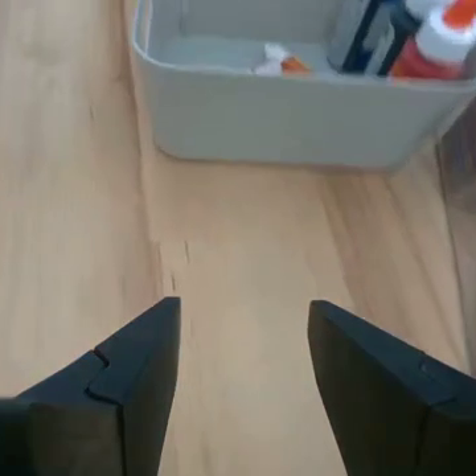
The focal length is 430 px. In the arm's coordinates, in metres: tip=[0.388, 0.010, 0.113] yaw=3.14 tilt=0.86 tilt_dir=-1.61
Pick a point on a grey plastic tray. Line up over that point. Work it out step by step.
Grey plastic tray: at (327, 118)
Where the gripper would land: (224, 394)
Error right in the image: about 0.057 m
Error up in the image: about 0.142 m
Image right, in the arm's axes = (cos(yaw), sin(yaw)) = (cos(3.14), sin(3.14)) = (-1.000, 0.002)
Image up, in the arm's axes = (-sin(yaw), cos(yaw)) = (-0.002, -1.000)
Move = error right * image right + error up * image up = 0.057 * (-1.000, 0.002) + 0.142 * (-0.002, -1.000) = (-0.057, -0.142) m
Target = tip + move = (0.388, 0.010) + (-0.057, -0.142) = (0.331, -0.132) m
Length of the move = sqrt((-0.057)^2 + (-0.142)^2) = 0.153 m
Lined up before moving (within 0.02 m)? 0.153 >= 0.02, so no
